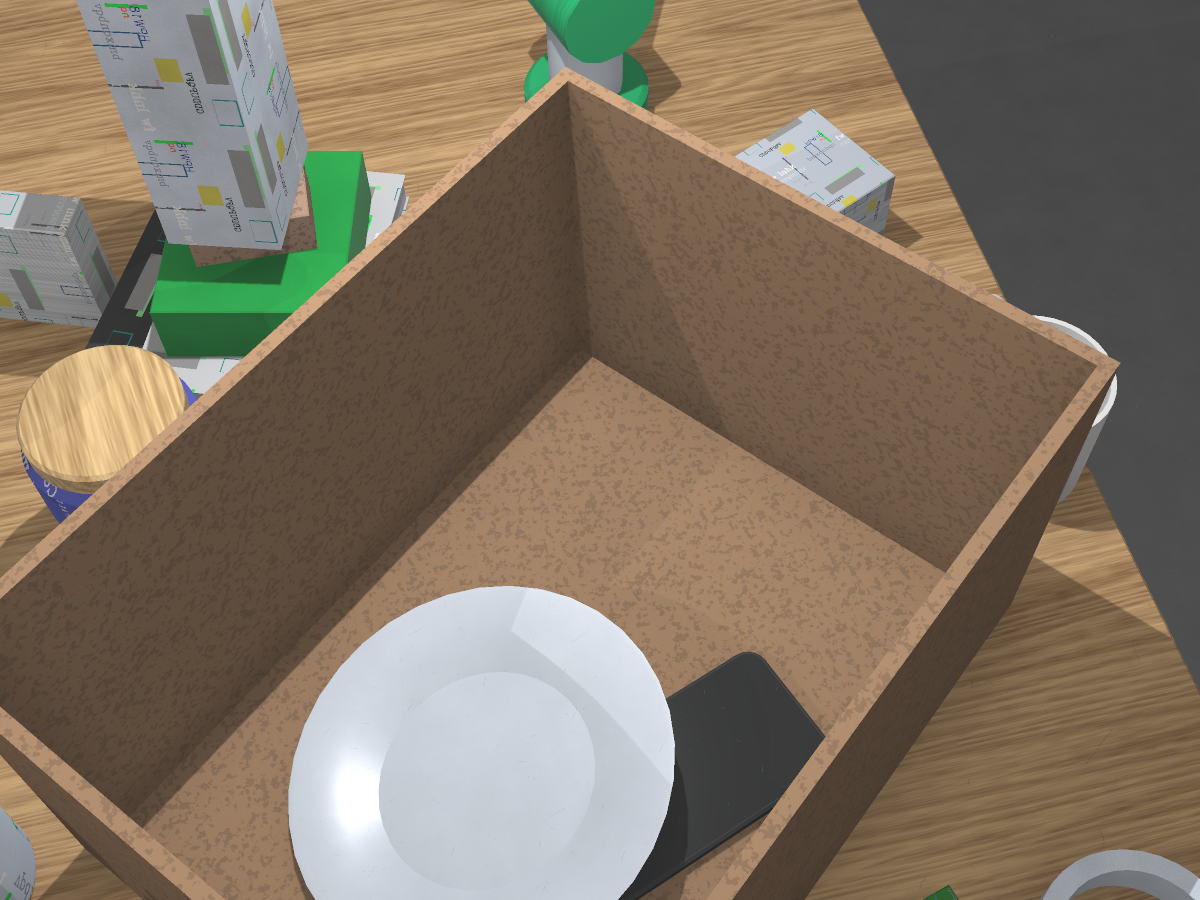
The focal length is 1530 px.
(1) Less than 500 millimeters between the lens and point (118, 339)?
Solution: No
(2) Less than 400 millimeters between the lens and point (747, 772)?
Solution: No
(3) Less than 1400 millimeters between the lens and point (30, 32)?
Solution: Yes
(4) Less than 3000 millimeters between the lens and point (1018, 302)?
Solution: Yes
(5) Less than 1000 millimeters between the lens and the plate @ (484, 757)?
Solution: Yes
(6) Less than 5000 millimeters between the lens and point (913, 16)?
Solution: Yes
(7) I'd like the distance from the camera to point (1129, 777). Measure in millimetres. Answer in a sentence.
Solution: As far as I can tell, point (1129, 777) is 776 millimeters from the camera.
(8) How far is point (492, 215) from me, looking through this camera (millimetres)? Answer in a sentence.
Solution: The camera is separated from point (492, 215) by 754 millimeters.
